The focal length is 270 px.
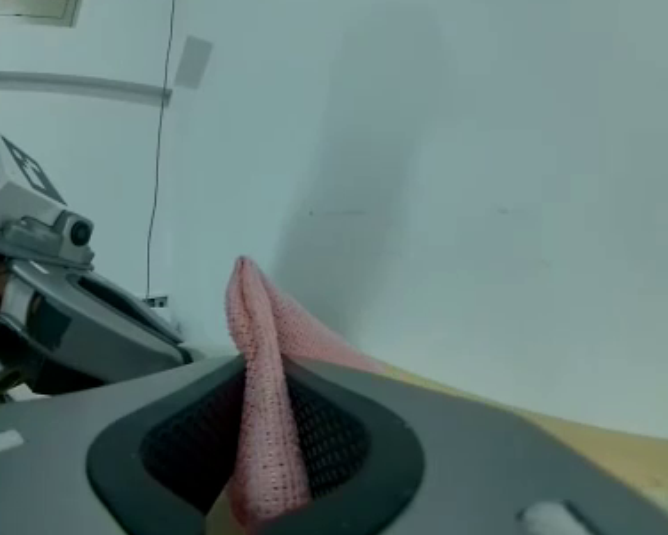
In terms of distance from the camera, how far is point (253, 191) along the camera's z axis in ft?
2.074

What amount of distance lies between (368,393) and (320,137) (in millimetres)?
495

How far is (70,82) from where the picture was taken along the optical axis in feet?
1.570

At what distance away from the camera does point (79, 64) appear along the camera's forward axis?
18.38 inches

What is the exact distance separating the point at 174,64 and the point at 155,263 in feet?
2.597

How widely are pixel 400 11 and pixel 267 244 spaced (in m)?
0.543

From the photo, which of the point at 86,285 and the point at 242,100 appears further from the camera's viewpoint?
the point at 242,100

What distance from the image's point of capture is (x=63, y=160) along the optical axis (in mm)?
545

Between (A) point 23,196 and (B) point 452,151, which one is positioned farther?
(B) point 452,151

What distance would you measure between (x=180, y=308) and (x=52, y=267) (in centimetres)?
99.2

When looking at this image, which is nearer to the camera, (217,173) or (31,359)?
(31,359)

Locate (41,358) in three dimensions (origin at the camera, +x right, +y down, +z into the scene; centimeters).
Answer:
(-17.8, 6.8, 10.6)

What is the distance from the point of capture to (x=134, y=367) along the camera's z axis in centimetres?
10.0

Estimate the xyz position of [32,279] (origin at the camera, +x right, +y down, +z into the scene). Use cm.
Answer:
(-13.7, 1.2, 7.7)

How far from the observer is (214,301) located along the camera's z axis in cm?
81.3

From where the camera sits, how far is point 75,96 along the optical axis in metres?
0.511

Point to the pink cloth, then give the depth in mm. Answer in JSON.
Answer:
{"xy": [263, 407], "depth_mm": 89}

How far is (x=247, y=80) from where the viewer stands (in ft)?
1.954
